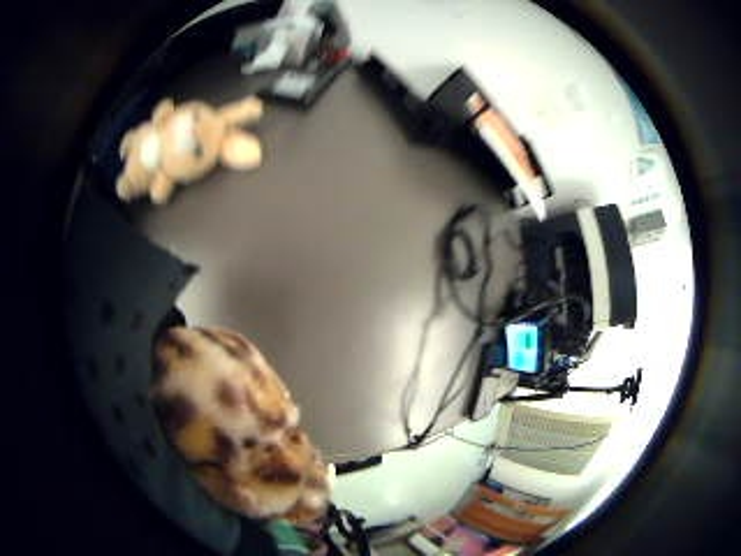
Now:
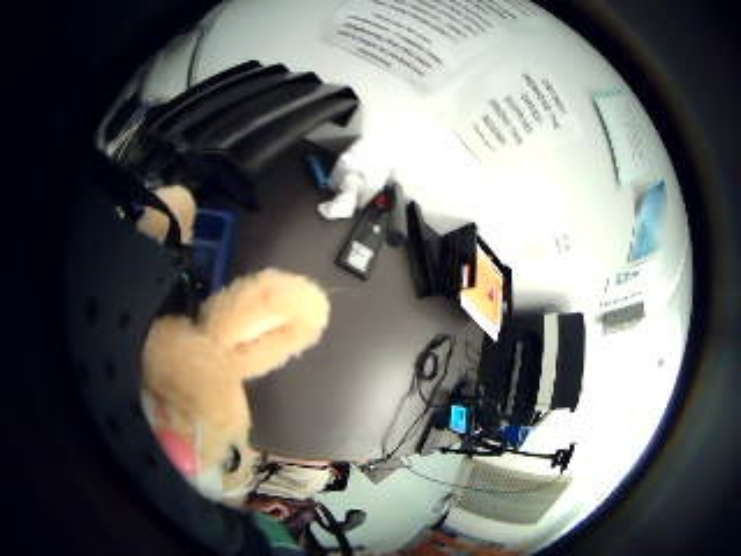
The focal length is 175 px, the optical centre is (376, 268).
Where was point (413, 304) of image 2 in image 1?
[405, 150]
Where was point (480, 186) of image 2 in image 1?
[448, 21]
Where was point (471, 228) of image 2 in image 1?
[460, 70]
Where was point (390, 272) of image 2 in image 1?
[349, 107]
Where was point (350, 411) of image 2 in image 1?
[311, 356]
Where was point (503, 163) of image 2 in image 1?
out of view
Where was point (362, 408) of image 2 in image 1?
[339, 349]
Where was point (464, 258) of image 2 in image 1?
[464, 93]
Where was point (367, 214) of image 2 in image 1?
[305, 58]
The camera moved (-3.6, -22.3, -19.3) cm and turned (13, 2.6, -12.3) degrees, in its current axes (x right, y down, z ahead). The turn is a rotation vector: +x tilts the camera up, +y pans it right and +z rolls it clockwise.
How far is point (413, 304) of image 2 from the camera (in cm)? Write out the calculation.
Same point in image 1: (405, 150)
Lens distortion: too large to triangulate
Depth ≈ 48.4 cm
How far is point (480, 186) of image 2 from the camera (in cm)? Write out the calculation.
Same point in image 1: (448, 21)
Lens distortion: too large to triangulate
Depth ≈ 41.1 cm
